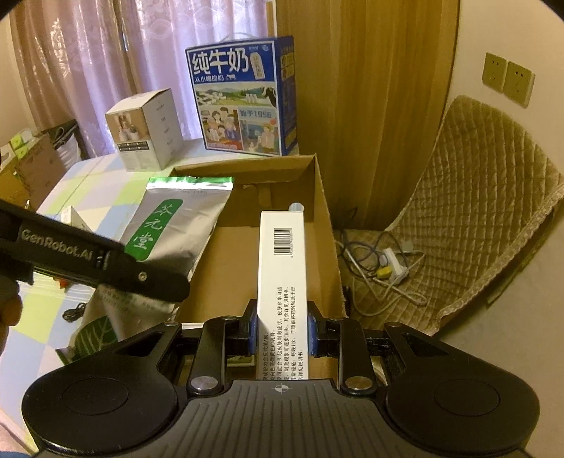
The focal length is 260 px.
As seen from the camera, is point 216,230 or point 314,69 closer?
point 216,230

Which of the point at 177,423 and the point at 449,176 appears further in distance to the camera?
the point at 449,176

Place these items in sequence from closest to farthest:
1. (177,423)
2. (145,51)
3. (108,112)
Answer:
(177,423) < (108,112) < (145,51)

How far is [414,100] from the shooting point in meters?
0.605

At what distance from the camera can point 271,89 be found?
465 millimetres

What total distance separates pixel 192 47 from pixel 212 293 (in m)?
0.512

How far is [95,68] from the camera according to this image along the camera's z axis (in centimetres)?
100.5

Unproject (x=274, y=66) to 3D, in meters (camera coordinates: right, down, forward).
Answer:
(-0.009, -0.340, 0.422)

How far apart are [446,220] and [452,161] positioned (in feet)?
0.510

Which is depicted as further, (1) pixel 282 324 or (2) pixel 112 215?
(2) pixel 112 215

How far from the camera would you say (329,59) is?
0.535m

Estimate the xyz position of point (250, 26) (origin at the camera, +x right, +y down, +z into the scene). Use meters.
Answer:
(-0.145, -1.112, 1.002)

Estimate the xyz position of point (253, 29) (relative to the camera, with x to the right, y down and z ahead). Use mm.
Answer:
(-129, -1098, 1017)

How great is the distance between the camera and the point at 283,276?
0.121m

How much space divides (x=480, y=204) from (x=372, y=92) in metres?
0.401

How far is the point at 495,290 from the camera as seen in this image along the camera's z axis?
46.8 cm

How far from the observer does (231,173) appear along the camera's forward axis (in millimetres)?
365

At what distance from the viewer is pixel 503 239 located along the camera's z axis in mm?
382

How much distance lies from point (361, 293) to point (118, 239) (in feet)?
2.055

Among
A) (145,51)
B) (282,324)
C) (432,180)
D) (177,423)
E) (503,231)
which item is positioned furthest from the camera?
(145,51)

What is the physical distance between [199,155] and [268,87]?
25.8cm

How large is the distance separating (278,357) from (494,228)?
1.796 feet

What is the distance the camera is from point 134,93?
118.3cm
